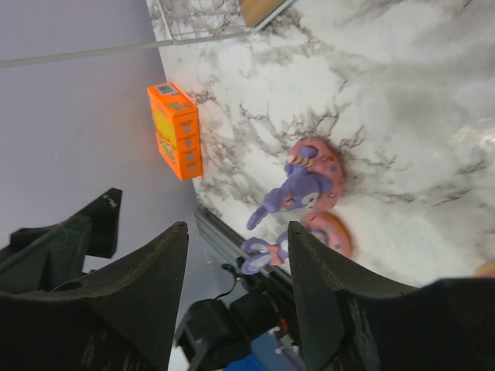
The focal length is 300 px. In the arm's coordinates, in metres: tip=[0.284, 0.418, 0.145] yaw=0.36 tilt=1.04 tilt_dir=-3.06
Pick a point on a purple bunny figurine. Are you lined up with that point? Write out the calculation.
Purple bunny figurine: pixel (299, 192)
Where the gripper would land if it went straight down: (400, 156)
Error right in the picture ≈ -0.040 m
Error up in the picture ≈ -0.036 m
Picture right, in the arm's axes = (cos(yaw), sin(yaw)) = (cos(0.36), sin(0.36)) = (0.936, 0.352)
Picture up, in the arm's axes = (-sin(yaw), cos(yaw)) = (-0.352, 0.936)
Move = error right × picture right + error up × picture up = -0.040 × (0.936, 0.352) + (-0.036) × (-0.352, 0.936) = (-0.025, -0.048) m
Target = tip + move = (0.284, 0.418) + (-0.025, -0.048) = (0.259, 0.370) m
Distance to move = √((-0.025)² + (-0.048)²) = 0.054 m
Lined up (within 0.02 m)? 0.054 ≥ 0.02, so no
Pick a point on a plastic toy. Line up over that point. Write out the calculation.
Plastic toy: pixel (313, 185)
Where the gripper would land if it went straight down: (400, 156)
Error right in the picture ≈ -0.040 m
Error up in the picture ≈ -0.034 m
Picture right, in the arm's axes = (cos(yaw), sin(yaw)) = (cos(0.36), sin(0.36)) = (0.936, 0.352)
Picture up, in the arm's axes = (-sin(yaw), cos(yaw)) = (-0.352, 0.936)
Move = error right × picture right + error up × picture up = -0.040 × (0.936, 0.352) + (-0.034) × (-0.352, 0.936) = (-0.025, -0.046) m
Target = tip + move = (0.284, 0.418) + (-0.025, -0.046) = (0.259, 0.372) m
Distance to move = √((-0.025)² + (-0.046)²) = 0.052 m
Lined up before moving (within 0.02 m)? 0.052 ≥ 0.02, so no
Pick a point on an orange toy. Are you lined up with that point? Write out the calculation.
Orange toy: pixel (174, 111)
Where the gripper would land if it went straight down: (400, 156)
Error right in the picture ≈ -0.326 m
Error up in the picture ≈ -0.069 m (measured in the arm's xy plane; from this camera angle, the point appears above the landing spot)
Picture right, in the arm's axes = (cos(yaw), sin(yaw)) = (cos(0.36), sin(0.36)) = (0.936, 0.352)
Picture up, in the arm's axes = (-sin(yaw), cos(yaw)) = (-0.352, 0.936)
Move = error right × picture right + error up × picture up = -0.326 × (0.936, 0.352) + (-0.069) × (-0.352, 0.936) = (-0.281, -0.179) m
Target = tip + move = (0.284, 0.418) + (-0.281, -0.179) = (0.003, 0.239) m
Distance to move = √((-0.281)² + (-0.179)²) = 0.333 m
Lined up (within 0.02 m)? 0.333 ≥ 0.02, so no
